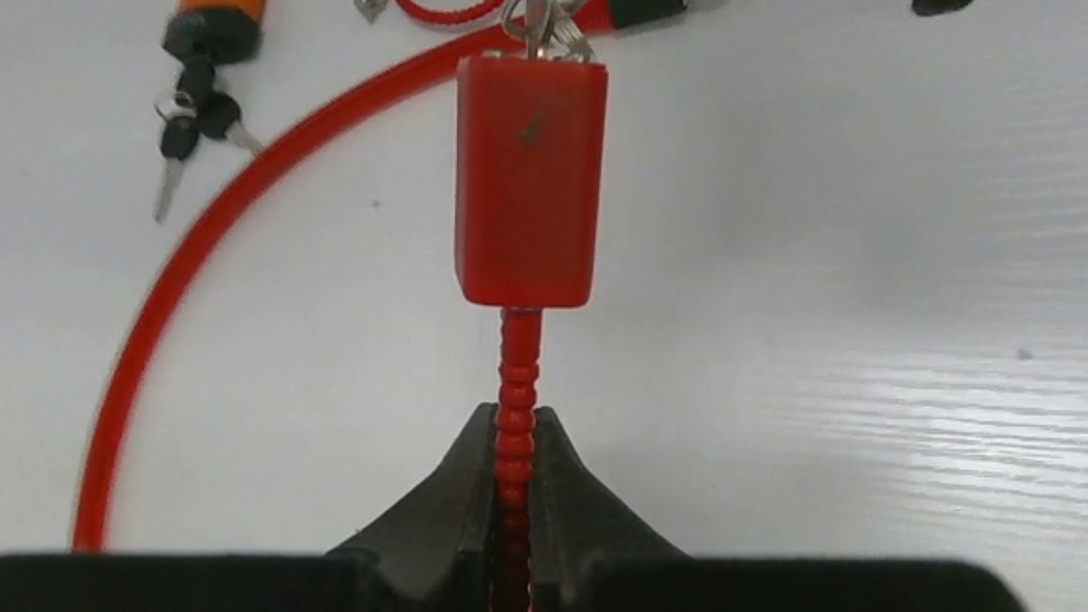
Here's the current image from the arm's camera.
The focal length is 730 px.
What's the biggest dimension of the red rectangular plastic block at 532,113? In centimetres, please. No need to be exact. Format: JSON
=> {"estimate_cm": 3}
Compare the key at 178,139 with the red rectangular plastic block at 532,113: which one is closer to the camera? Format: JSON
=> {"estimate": "red rectangular plastic block"}
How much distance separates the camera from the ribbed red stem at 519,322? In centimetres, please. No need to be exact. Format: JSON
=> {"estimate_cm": 10}
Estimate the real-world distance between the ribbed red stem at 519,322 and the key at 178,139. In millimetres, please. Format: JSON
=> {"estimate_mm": 313}
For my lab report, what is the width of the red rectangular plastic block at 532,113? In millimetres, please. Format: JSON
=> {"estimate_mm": 17}
